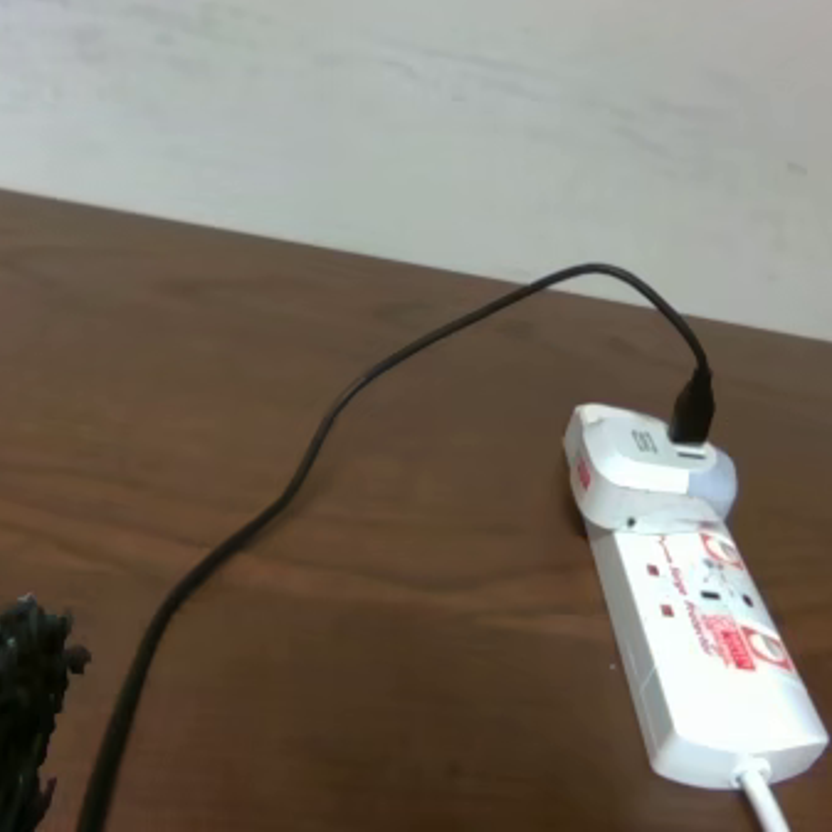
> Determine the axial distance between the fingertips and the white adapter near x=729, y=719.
Approximately 12.7 centimeters
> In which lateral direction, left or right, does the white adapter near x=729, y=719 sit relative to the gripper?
Right
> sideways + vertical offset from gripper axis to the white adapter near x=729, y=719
Right by 9.6 centimeters; down by 14.4 centimeters
